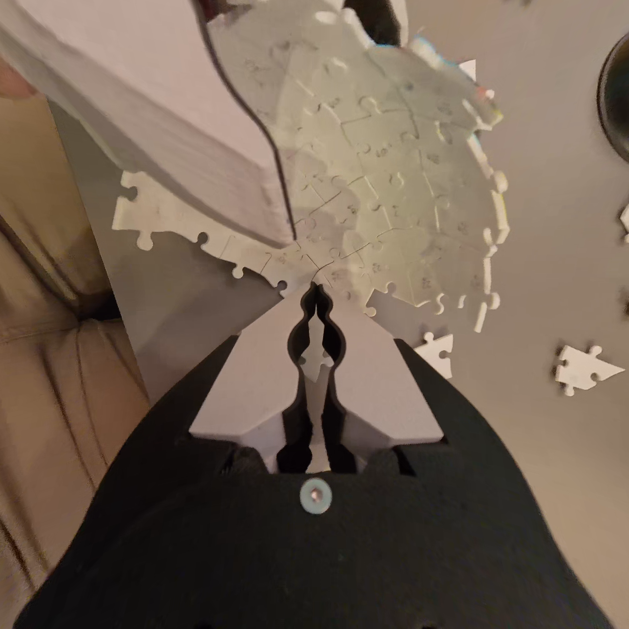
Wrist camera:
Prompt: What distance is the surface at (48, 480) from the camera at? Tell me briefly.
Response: 17.0 centimetres from the camera.

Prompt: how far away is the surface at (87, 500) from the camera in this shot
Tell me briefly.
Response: 17.9 centimetres.

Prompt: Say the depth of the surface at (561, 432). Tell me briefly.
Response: Estimated at 17.1 centimetres.

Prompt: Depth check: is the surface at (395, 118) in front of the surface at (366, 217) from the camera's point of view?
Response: yes

